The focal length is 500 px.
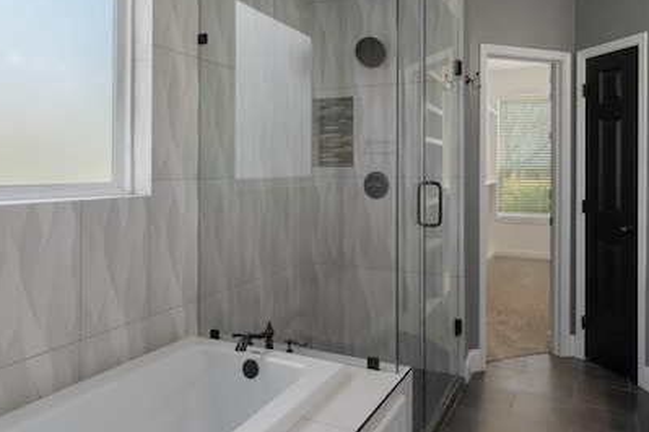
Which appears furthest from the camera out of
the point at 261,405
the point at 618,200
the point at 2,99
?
the point at 618,200

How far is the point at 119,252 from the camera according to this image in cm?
202

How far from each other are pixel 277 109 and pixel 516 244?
16.7 ft

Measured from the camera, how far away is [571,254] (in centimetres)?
331

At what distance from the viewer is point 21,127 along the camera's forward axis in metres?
1.80

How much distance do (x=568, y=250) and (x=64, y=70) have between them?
3066 mm

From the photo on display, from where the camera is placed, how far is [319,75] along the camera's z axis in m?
2.33

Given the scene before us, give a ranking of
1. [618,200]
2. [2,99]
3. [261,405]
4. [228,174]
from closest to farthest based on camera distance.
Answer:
[2,99], [261,405], [228,174], [618,200]

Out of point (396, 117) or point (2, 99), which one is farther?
point (396, 117)

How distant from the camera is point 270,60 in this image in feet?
7.81

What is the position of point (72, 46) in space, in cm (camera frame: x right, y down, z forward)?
(-95, -65, 194)

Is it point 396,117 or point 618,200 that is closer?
point 396,117

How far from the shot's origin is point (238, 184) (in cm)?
245

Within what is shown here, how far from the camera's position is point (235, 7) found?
2358mm

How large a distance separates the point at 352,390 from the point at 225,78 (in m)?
1.50

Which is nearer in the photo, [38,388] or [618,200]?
[38,388]

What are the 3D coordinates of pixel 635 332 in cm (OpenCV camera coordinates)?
(186, 69, 293)

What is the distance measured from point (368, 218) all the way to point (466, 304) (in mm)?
1201

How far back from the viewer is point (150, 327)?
2.19 meters

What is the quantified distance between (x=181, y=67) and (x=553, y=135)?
2.44 meters

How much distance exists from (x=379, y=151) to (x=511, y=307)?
2.91 meters

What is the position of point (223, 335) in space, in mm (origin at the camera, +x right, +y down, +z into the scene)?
(-457, 542, 2424)

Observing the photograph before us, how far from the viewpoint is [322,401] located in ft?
5.79
